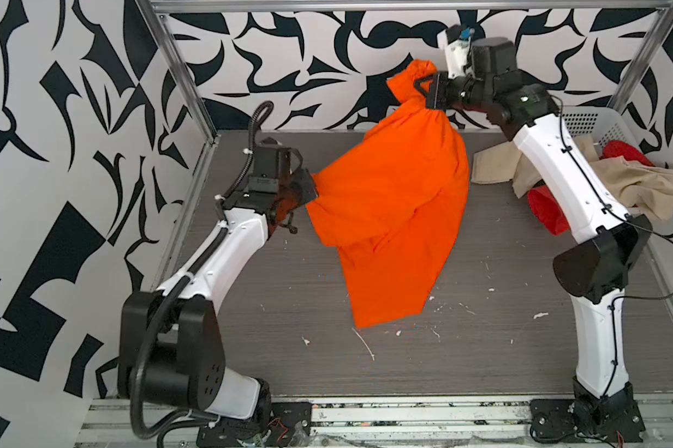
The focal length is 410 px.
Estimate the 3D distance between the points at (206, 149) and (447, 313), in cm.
87.8
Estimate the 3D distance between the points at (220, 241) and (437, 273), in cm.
54.0
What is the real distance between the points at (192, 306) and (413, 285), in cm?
56.7
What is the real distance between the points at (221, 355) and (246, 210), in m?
0.203
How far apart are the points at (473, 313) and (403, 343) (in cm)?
16.4
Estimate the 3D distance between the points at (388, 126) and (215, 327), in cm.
49.7
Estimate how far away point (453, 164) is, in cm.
87.6
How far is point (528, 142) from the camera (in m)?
0.600
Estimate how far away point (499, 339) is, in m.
0.858
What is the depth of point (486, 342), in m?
0.855
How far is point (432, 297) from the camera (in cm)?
91.3
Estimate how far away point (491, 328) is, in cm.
87.9
